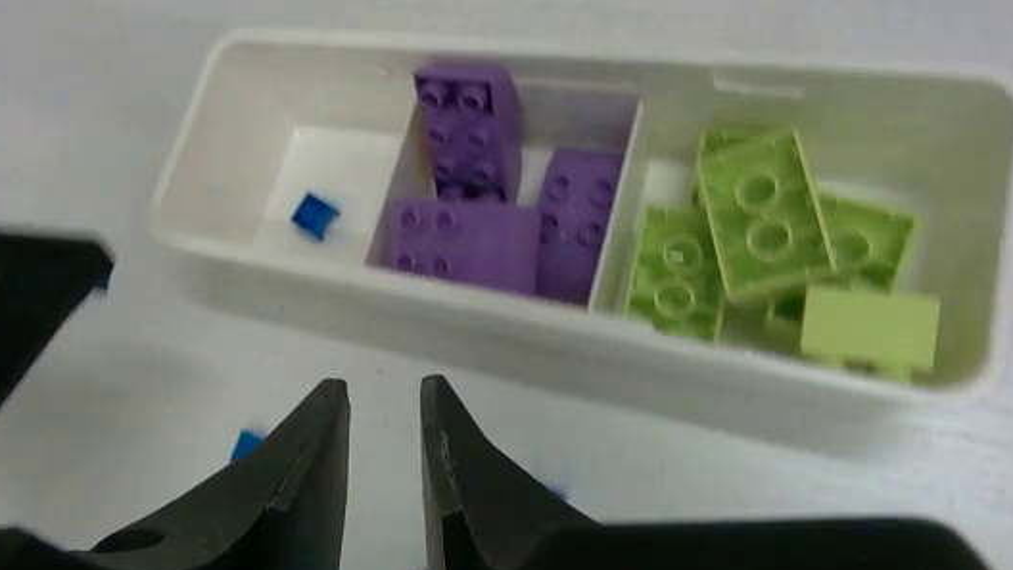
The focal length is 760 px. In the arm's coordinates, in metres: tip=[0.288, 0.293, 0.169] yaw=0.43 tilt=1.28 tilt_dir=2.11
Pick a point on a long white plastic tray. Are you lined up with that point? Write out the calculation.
Long white plastic tray: pixel (298, 112)
Spot straight below the gripper: (544, 487)
Gap right in the picture: about -0.097 m
Gap up in the picture: about 0.173 m
Picture right, in the arm's axes = (cos(yaw), sin(yaw)) = (cos(0.43), sin(0.43)) = (0.909, 0.417)
Picture up, in the arm's axes = (-sin(yaw), cos(yaw)) = (-0.417, 0.909)
Move = gap right * picture right + gap up * picture up = -0.097 * (0.909, 0.417) + 0.173 * (-0.417, 0.909) = (-0.160, 0.117) m
Goal = tip + move = (0.288, 0.293) + (-0.160, 0.117) = (0.128, 0.410) m
Length of the move = sqrt((-0.160)^2 + 0.117^2) = 0.198 m
Lined up (within 0.02 m)? 0.198 >= 0.02, so no
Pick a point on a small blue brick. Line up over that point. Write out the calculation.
Small blue brick: pixel (315, 213)
Spot straight below the gripper: (544, 487)
Gap right in the picture: about -0.088 m
Gap up in the picture: about 0.121 m
Picture right, in the arm's axes = (cos(yaw), sin(yaw)) = (cos(0.43), sin(0.43)) = (0.909, 0.417)
Picture up, in the arm's axes = (-sin(yaw), cos(yaw)) = (-0.417, 0.909)
Move = gap right * picture right + gap up * picture up = -0.088 * (0.909, 0.417) + 0.121 * (-0.417, 0.909) = (-0.130, 0.073) m
Goal = tip + move = (0.288, 0.293) + (-0.130, 0.073) = (0.158, 0.366) m
Length of the move = sqrt((-0.130)^2 + 0.073^2) = 0.149 m
Already lined up (within 0.02 m)? 0.149 >= 0.02, so no
